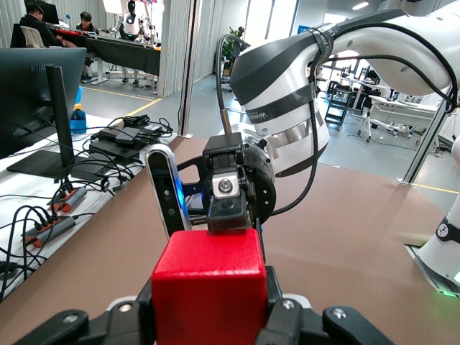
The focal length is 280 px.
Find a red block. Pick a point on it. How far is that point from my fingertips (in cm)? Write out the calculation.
Where the fingertips would meet: at (214, 280), depth ~ 16.4 cm
Red block: at (210, 277), depth ~ 12.7 cm
Ahead = object depth - fingertip depth = 12.7 - 16.4 = -3.7 cm
Right of the fingertips ~ 0.0 cm
Down from the fingertips ~ -1.6 cm
Straight-line distance = sqrt(ahead**2 + right**2 + down**2) = sqrt((-3.7)**2 + 0.0**2 + (-1.6)**2) = 4.0 cm
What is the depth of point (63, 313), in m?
0.11
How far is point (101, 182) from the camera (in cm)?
87.9
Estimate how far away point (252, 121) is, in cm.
36.3
